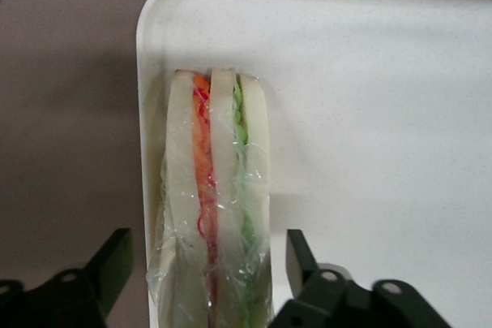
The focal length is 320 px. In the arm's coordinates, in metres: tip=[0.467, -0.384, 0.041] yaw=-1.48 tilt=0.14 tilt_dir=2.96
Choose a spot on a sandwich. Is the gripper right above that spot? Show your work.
Sandwich: at (210, 270)
Spot straight below the gripper: (211, 238)
Offset right in the image ≈ 0.004 m
Offset up in the image ≈ 0.006 m (as if seen from straight overhead; perspective puts the point's pixel below the landing spot)
Image right, in the arm's axes = (cos(yaw), sin(yaw)) = (cos(-1.48), sin(-1.48)) = (0.091, -0.996)
Image up, in the arm's axes = (-sin(yaw), cos(yaw)) = (0.996, 0.091)
Move = offset right × image right + offset up × image up = 0.004 × (0.091, -0.996) + 0.006 × (0.996, 0.091) = (0.006, -0.003) m
Target = tip + move = (0.467, -0.384) + (0.006, -0.003) = (0.473, -0.387) m
Distance to move = √(0.006² + (-0.003)²) = 0.007 m
Lined up (within 0.02 m)? 0.007 < 0.02, so yes
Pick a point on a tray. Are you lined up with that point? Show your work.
Tray: at (374, 70)
Spot straight below the gripper: (211, 238)
Offset right in the image ≈ 0.089 m
Offset up in the image ≈ 0.082 m
Image right, in the arm's axes = (cos(yaw), sin(yaw)) = (cos(-1.48), sin(-1.48)) = (0.091, -0.996)
Image up, in the arm's axes = (-sin(yaw), cos(yaw)) = (0.996, 0.091)
Move = offset right × image right + offset up × image up = 0.089 × (0.091, -0.996) + 0.082 × (0.996, 0.091) = (0.090, -0.081) m
Target = tip + move = (0.467, -0.384) + (0.090, -0.081) = (0.557, -0.465) m
Distance to move = √(0.090² + (-0.081)²) = 0.121 m
Lined up (within 0.02 m)? 0.121 ≥ 0.02, so no
